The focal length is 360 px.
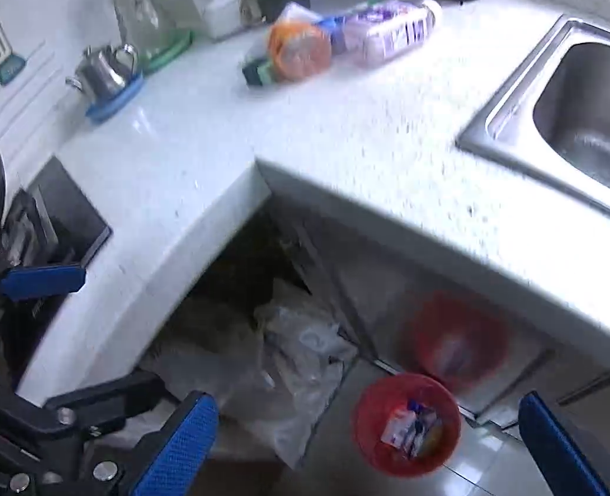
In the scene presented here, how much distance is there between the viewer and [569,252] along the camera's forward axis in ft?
0.620

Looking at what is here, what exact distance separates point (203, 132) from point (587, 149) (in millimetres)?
574

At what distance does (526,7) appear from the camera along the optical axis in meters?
0.410

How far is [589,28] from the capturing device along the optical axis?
0.342m

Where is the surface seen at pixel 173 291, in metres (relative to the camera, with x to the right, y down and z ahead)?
(-0.130, 0.039, 0.331)

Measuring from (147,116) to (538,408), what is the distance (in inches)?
23.13

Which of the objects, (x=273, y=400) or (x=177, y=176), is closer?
(x=177, y=176)

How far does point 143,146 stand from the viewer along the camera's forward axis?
446 mm

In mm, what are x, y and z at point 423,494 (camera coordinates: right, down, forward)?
(274, 614, 698)

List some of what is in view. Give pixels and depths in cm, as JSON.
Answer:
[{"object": "purple plastic package", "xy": [386, 30], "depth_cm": 33.9}, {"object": "orange round tub", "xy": [300, 50], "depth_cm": 36.6}, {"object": "white speckled stone counter", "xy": [367, 146], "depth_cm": 30.0}]

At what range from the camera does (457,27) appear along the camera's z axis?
40.0cm

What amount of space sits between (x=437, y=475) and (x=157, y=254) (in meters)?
0.825

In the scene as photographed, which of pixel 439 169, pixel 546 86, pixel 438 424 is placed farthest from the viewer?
pixel 438 424

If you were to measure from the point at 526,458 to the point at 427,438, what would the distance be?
10.90 inches

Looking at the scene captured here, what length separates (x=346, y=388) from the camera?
91.1cm

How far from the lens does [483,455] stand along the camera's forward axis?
70.0 cm

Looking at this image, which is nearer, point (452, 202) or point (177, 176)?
point (452, 202)

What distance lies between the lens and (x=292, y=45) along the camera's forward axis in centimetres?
35.7
